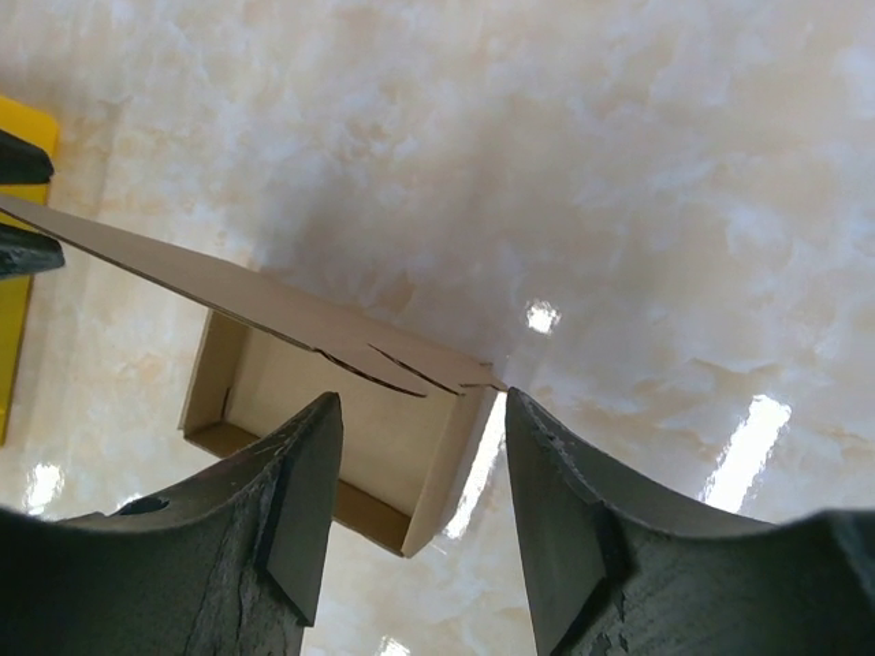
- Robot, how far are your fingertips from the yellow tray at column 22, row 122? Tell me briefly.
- Something like 31.6 centimeters.
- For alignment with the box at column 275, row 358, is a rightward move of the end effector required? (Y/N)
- N.
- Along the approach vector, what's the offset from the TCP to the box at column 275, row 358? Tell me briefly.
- 8.2 centimeters from the fingertips.
